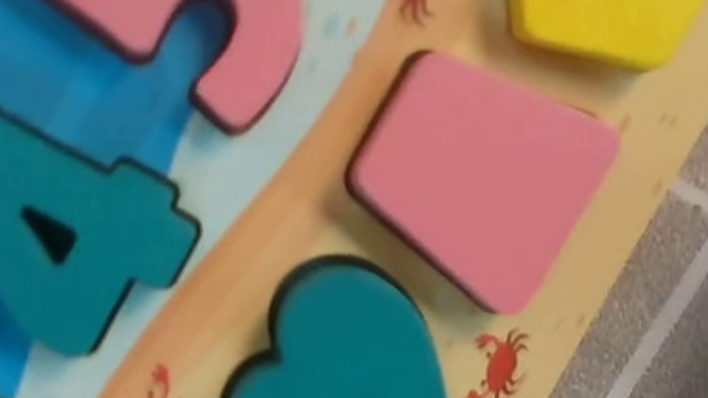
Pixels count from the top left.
The pink square at x=474, y=164 width? Roughly is fine. Spell it out.
Answer:
three centimetres
